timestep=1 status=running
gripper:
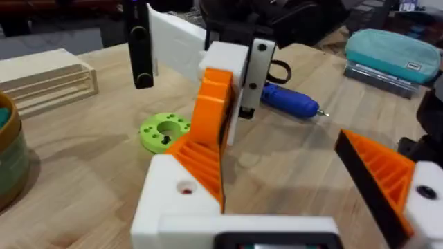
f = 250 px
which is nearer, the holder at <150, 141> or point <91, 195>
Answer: point <91, 195>
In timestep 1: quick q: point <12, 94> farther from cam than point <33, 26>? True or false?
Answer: false
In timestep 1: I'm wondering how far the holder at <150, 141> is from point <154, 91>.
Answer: 17.9 centimetres
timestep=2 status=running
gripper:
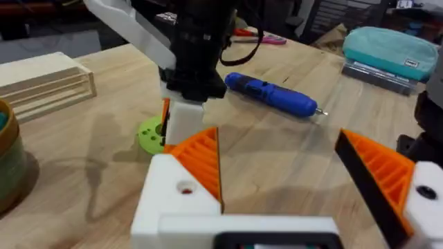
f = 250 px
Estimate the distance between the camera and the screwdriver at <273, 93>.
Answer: 52.3 centimetres
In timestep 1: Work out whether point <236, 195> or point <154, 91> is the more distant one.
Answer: point <154, 91>
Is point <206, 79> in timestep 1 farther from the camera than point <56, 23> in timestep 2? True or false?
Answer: false
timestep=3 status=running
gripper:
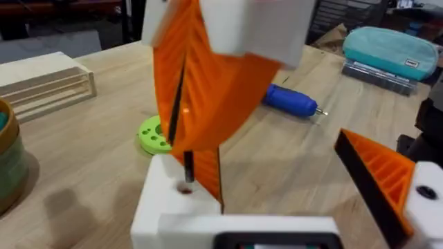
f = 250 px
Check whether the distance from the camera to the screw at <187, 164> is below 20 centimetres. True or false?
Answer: true
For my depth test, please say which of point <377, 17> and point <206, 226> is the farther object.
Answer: point <377, 17>
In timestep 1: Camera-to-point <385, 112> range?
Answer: 60.8 centimetres
